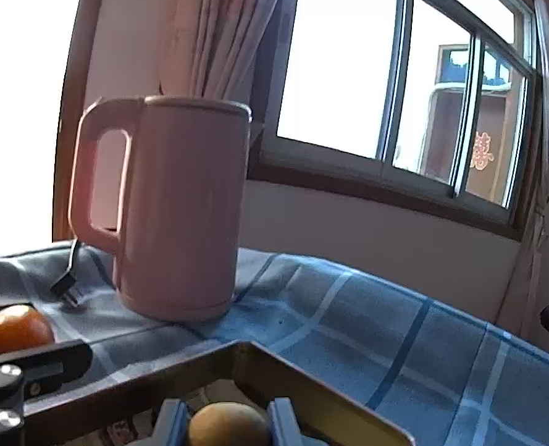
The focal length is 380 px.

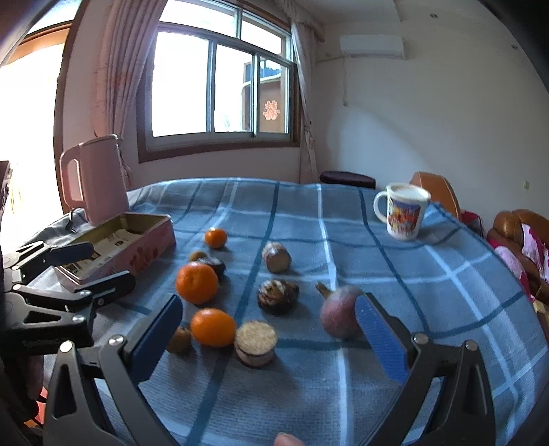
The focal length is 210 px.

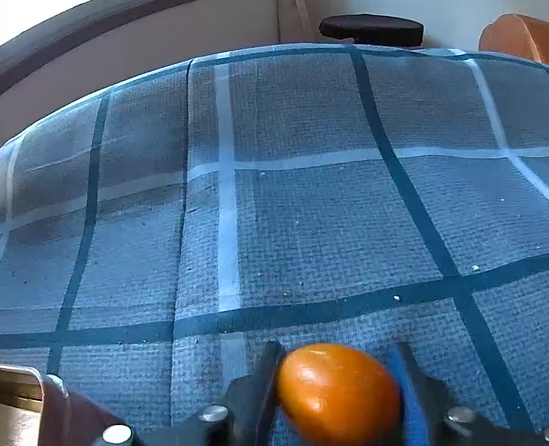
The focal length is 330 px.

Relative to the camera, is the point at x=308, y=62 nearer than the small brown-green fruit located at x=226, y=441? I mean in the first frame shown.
No
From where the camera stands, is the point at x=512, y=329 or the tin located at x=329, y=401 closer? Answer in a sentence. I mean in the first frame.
Checking the point at x=512, y=329 against the tin located at x=329, y=401, the one with less depth is the tin located at x=329, y=401.
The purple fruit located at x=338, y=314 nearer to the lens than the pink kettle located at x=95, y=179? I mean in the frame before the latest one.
Yes
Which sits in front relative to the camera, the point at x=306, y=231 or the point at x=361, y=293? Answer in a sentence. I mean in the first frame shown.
Between the point at x=306, y=231 and the point at x=361, y=293, the one that comes first in depth is the point at x=361, y=293.
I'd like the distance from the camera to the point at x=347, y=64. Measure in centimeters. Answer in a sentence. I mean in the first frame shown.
From where the picture was taken, the point at x=347, y=64 is about 136.9 centimetres away.
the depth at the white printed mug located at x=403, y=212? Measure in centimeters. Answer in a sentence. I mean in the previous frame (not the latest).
The camera is separated from the white printed mug located at x=403, y=212 by 33.8 centimetres.
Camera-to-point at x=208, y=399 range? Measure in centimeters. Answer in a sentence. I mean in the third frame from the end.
The point at x=208, y=399 appears at a camera distance of 24.7 centimetres.
